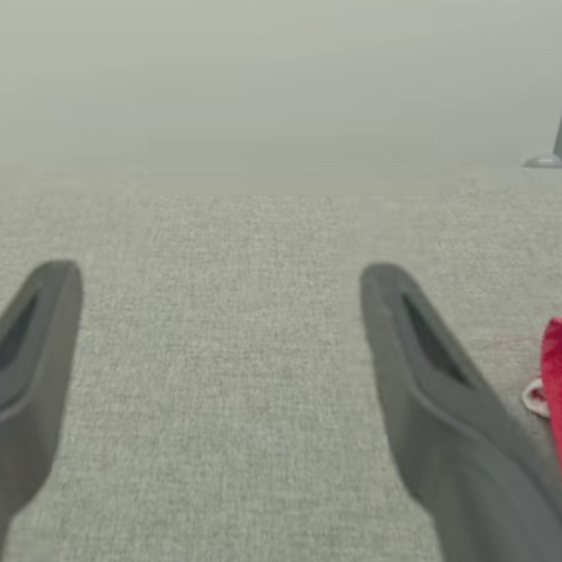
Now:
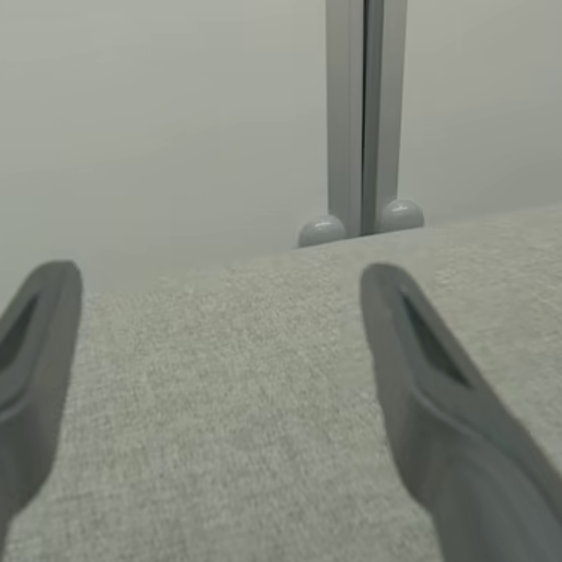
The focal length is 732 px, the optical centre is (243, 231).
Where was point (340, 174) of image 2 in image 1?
out of view
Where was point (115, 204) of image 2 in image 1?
[387, 110]
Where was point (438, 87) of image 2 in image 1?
out of view
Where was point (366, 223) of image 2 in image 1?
out of view
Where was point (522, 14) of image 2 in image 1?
out of view
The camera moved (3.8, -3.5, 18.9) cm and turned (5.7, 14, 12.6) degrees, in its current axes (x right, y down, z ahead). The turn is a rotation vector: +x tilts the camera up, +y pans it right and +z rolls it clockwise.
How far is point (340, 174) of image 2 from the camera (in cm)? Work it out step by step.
Match in image 1: out of view, so can't triangulate
Depth ≈ 59.2 cm
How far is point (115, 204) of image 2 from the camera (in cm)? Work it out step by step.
Match in image 1: (387, 110)
Lens distortion: small
Without the rotation = (387, 110) rotated by (-5.7, -14, -12.6) degrees = (186, 176)
Shift in x = 186 − 115 = 71 px
Pixels from centre = 186 − 243 = -57 px
Depth = (focal length × move right − pixels from centre × move ahead) ÷ shift = (732 × 3.8 − (-57) × 18.9) ÷ 71 = (2781.6 − (-1077.3)) ÷ 71 = 3858.9 ÷ 71 = 54.4 cm
